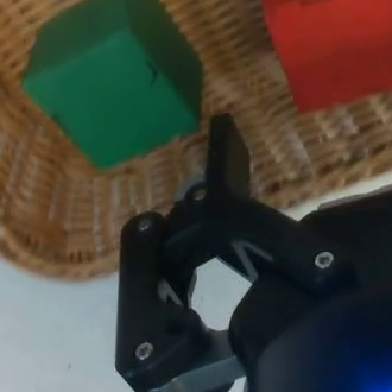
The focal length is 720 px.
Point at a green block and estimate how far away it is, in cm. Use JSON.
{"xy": [114, 70], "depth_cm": 26.5}
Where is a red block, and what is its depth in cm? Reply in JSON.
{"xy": [339, 12], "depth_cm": 25.5}
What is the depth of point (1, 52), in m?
0.319
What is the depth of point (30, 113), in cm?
33.9
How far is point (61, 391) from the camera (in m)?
0.518
